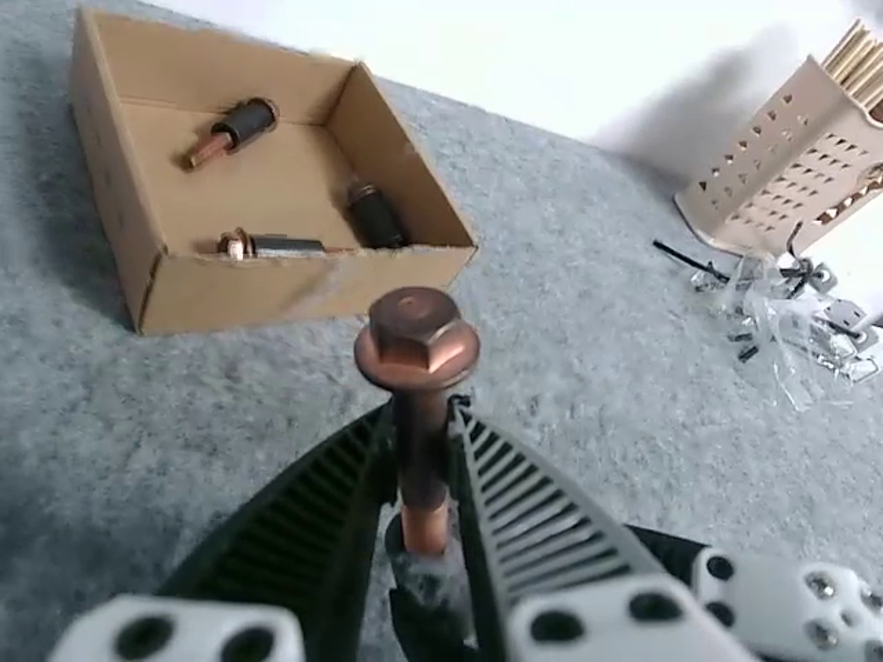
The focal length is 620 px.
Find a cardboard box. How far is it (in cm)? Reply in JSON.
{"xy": [283, 293], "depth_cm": 26.0}
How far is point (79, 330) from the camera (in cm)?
23.3
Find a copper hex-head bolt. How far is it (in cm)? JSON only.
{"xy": [415, 363], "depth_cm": 9.9}
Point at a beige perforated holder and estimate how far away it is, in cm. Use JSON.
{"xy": [792, 166], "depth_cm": 52.5}
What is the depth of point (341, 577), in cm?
8.6
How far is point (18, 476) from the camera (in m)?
0.194
